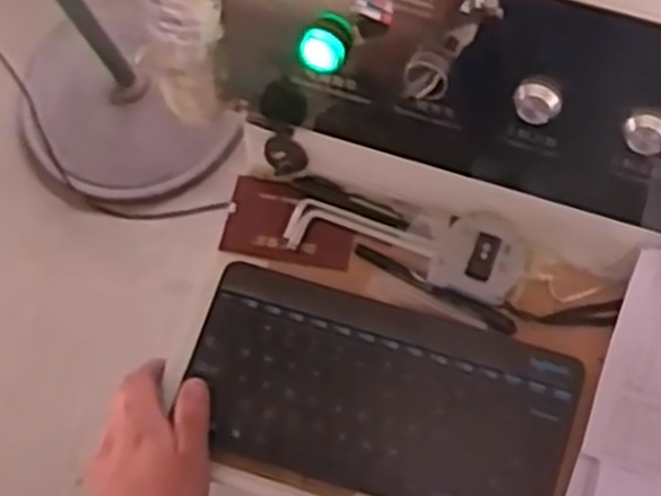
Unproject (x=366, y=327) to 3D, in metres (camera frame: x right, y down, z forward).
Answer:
(0.028, 0.059, 0.666)

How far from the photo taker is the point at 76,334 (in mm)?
1680

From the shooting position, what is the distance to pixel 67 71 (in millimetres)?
1799

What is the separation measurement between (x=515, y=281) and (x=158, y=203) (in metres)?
1.154

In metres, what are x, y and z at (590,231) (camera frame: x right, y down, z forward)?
(0.203, -0.014, 0.680)

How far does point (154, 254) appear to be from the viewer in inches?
66.06

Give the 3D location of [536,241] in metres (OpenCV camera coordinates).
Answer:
(0.162, -0.005, 0.688)

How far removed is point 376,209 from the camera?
2.338 ft

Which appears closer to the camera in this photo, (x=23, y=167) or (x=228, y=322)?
(x=228, y=322)

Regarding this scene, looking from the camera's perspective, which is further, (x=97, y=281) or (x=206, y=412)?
(x=97, y=281)

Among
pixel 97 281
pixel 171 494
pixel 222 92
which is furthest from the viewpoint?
pixel 97 281

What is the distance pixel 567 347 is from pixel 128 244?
1186mm

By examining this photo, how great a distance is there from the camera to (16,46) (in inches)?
71.22

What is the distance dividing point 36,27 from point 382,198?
1.310m

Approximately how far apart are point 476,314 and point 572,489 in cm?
14.6

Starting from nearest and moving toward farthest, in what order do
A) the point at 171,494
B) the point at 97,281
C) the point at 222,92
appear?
1. the point at 171,494
2. the point at 222,92
3. the point at 97,281

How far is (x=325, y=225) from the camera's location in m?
0.711

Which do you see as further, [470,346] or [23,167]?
[23,167]

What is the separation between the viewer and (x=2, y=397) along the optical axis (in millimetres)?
1671

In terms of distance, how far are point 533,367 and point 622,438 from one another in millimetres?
81

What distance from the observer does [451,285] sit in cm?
64.8

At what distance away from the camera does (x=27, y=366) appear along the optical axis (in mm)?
1683

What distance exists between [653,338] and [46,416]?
126.1 cm
